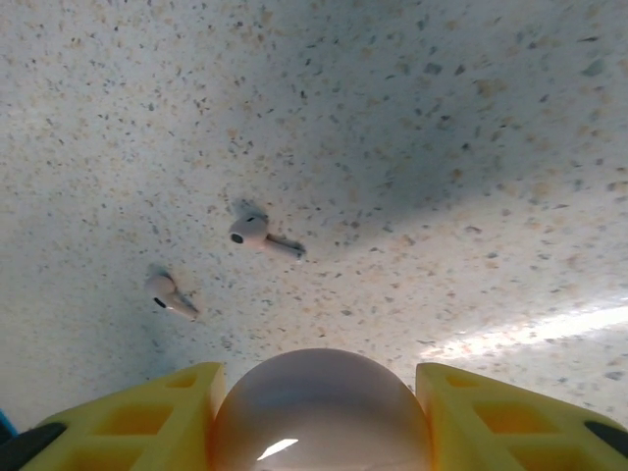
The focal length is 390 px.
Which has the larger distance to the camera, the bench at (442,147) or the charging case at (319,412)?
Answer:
the bench
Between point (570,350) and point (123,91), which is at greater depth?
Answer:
point (123,91)
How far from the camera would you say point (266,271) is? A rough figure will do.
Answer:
~18 cm
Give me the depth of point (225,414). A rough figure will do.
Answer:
~8 cm
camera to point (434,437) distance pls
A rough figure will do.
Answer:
~8 cm
